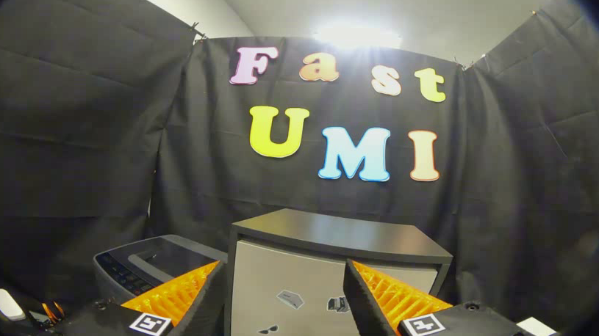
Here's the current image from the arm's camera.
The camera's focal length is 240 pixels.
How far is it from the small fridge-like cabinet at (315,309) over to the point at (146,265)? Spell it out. forty-nine centimetres
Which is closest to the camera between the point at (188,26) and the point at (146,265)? the point at (146,265)
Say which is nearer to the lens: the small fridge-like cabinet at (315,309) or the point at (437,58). the small fridge-like cabinet at (315,309)
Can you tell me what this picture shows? Two orange gripper fingers with black-and-white square markers point toward a grey and white cabinet and a dark appliance-like box, in front of black curtains with colourful letters spelling "Fast UMI".
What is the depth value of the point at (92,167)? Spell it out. seventy-nine centimetres
